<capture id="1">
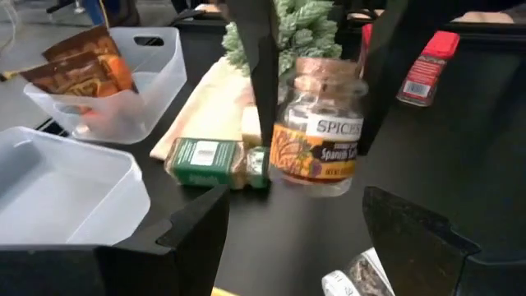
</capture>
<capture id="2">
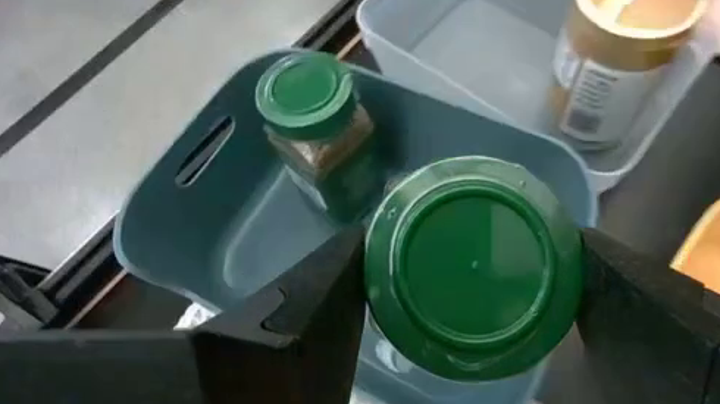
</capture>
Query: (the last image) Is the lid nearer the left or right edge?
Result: Right.
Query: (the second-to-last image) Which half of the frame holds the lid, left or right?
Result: Right.
